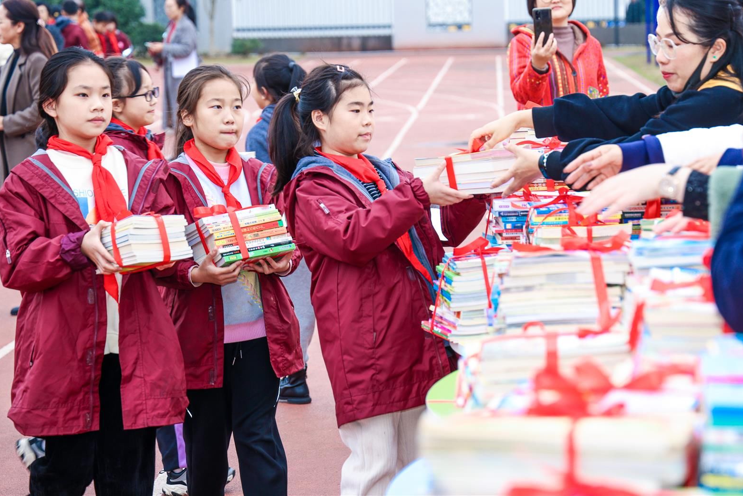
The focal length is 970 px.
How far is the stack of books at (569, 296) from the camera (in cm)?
227.1
